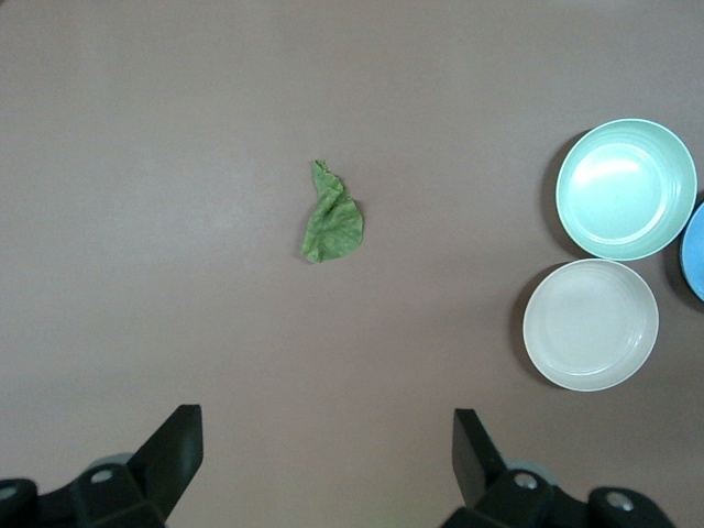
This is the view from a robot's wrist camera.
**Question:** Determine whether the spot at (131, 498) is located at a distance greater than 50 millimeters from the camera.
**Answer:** Yes.

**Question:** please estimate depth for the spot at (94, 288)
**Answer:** Somewhere near 640 millimeters.

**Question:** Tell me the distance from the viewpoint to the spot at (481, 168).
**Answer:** Close to 620 millimeters.

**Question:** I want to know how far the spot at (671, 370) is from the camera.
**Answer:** Depth: 650 millimeters.

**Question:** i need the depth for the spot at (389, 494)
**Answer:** The depth is 675 millimeters.

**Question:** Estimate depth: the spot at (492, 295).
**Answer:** 639 millimeters or so.

